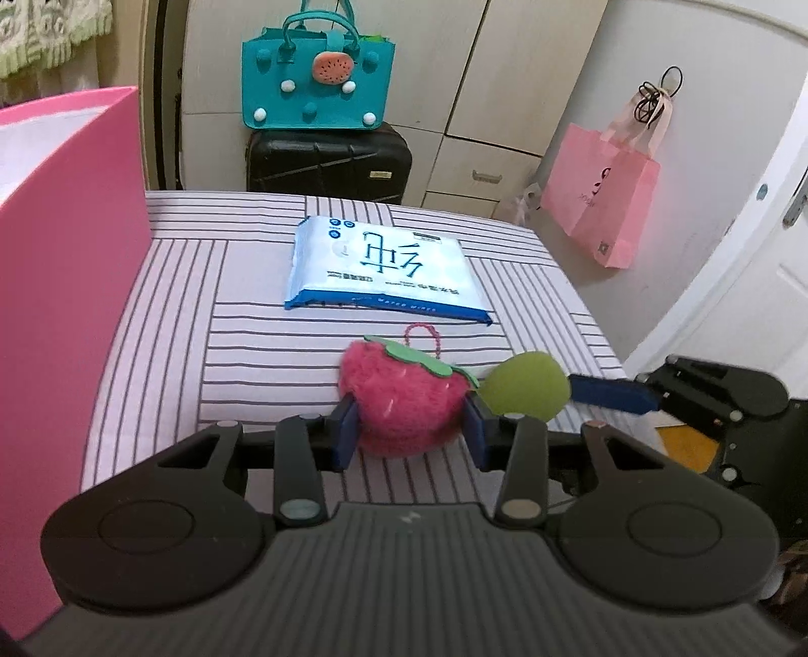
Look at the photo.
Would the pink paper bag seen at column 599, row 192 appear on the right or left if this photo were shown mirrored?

Left.

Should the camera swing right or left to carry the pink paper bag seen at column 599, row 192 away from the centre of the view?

Left.

